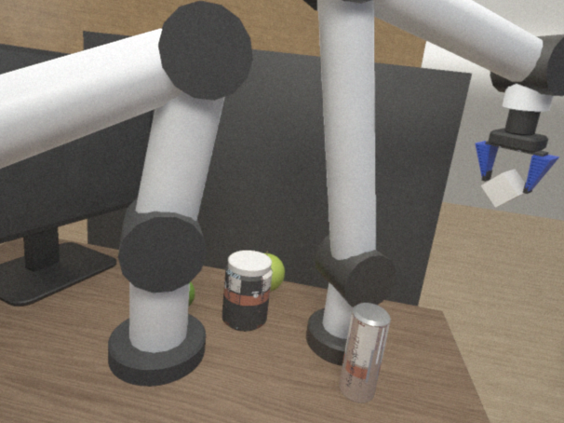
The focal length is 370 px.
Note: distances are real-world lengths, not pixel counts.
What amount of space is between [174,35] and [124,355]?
1.410 ft

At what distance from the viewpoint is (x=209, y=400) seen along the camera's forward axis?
1.734 feet

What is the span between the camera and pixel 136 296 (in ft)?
1.75

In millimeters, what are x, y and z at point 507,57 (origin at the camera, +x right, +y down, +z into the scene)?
(344, -235, 550)

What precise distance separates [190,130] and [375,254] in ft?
1.07

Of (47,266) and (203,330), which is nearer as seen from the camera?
(203,330)

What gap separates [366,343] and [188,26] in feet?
1.50

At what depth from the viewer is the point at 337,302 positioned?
0.62 meters

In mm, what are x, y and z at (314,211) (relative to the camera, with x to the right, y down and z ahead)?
(90, 0, 1040)

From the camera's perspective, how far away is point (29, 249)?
2.473 ft

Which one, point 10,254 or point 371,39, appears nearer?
point 371,39

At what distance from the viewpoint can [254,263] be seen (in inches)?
25.93

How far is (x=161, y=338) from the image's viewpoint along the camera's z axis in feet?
1.80

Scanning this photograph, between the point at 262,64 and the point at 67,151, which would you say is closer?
the point at 67,151

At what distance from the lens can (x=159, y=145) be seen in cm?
46.9

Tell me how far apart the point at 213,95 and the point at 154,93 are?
66 mm

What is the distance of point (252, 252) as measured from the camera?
697mm

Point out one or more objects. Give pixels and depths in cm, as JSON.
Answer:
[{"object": "can", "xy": [364, 352], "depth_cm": 52.1}, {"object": "jar", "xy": [247, 291], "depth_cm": 64.4}, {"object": "block", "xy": [504, 187], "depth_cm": 68.1}]
